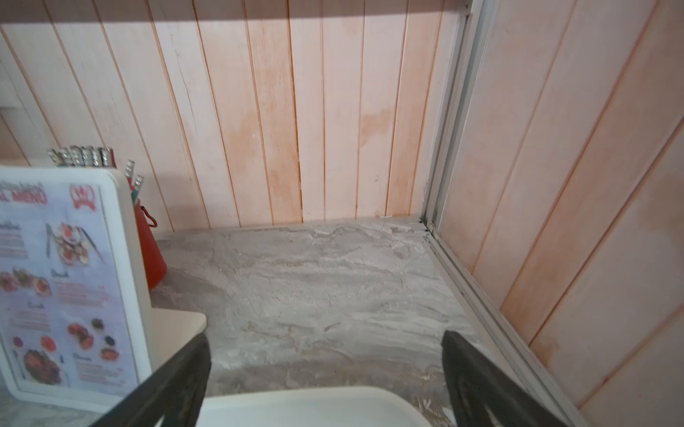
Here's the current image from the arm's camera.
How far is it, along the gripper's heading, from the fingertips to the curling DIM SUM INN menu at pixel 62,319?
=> About 9.1cm
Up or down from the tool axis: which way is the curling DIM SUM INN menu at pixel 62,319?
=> Down
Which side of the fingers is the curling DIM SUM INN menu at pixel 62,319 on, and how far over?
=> Left by 24.8cm
